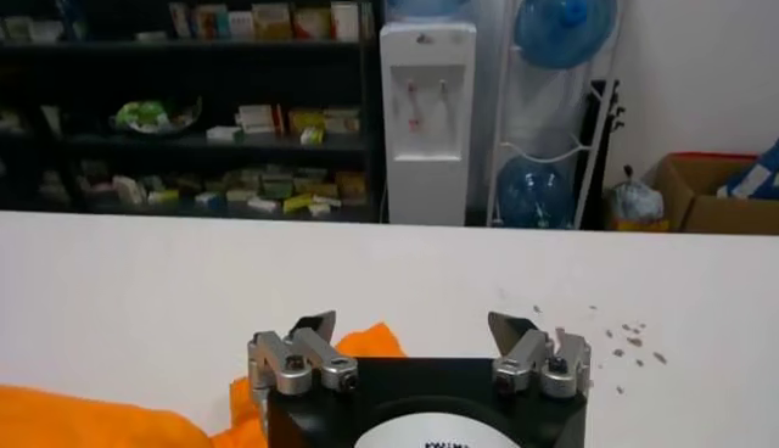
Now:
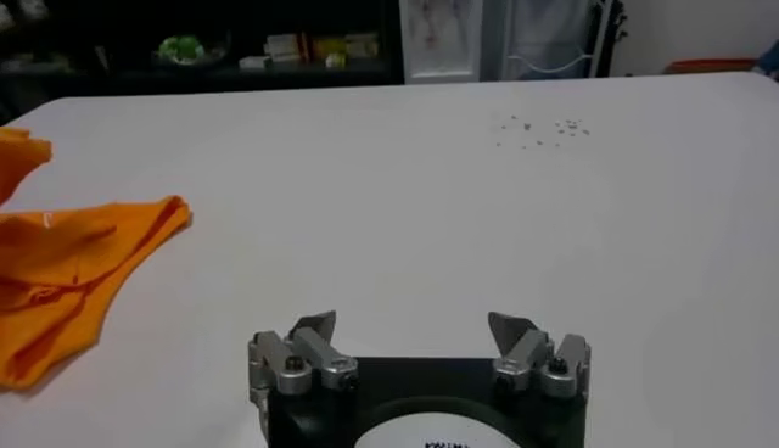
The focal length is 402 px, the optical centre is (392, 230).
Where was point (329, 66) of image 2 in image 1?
[304, 142]
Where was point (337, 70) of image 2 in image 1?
[313, 147]
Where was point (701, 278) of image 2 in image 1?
out of view
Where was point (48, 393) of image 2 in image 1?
out of view
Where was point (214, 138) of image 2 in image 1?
[64, 316]
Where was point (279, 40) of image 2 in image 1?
[252, 111]
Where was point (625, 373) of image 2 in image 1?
out of view
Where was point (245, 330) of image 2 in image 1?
out of view
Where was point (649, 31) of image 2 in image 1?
[645, 122]
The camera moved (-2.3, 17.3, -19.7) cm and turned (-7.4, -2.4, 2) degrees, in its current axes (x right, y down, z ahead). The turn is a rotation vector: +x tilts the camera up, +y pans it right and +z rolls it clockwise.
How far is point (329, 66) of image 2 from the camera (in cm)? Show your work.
Same point in image 1: (304, 142)
Lens distortion: small
Corrected for the turn = (304, 142) rotated by (7.4, 2.4, -2) degrees = (315, 90)
Shift in y = 90 - 66 = 24 px
Pixels from centre = 90 - 230 = -140 px
Depth = (focal length × move down - pixels from centre × move ahead) / shift = (402 × 17.3 - (-140) × (-19.7)) / 24 = (6954.6 - 2758) / 24 = 4196.6 / 24 = 174.9 cm
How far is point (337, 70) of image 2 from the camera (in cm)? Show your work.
Same point in image 1: (313, 147)
Lens distortion: small
Corrected for the turn = (313, 147) rotated by (7.4, 2.4, -2) degrees = (324, 95)
Shift in y = 95 - 70 = 25 px
Pixels from centre = 95 - 230 = -135 px
Depth = (focal length × move down - pixels from centre × move ahead) / shift = (402 × 17.3 - (-135) × (-19.7)) / 25 = (6954.6 - 2659.5) / 25 = 4295.1 / 25 = 171.8 cm
